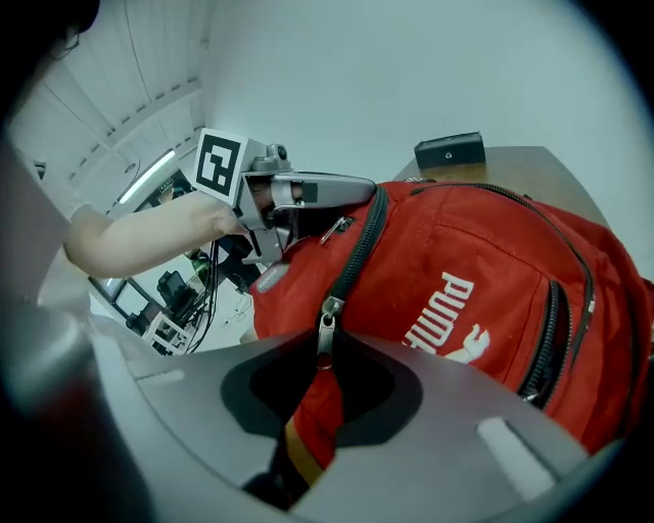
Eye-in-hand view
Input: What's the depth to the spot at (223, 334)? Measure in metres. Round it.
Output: Roughly 1.66 m.
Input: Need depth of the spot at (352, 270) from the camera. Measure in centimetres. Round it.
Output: Depth: 13 cm.
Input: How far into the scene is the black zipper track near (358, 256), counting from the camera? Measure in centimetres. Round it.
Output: It's about 12 cm away.
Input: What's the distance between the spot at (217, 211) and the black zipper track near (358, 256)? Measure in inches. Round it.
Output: About 6 in apart.
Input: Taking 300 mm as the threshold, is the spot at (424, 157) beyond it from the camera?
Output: yes
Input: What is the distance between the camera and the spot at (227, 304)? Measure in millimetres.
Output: I'd estimate 2077 mm.
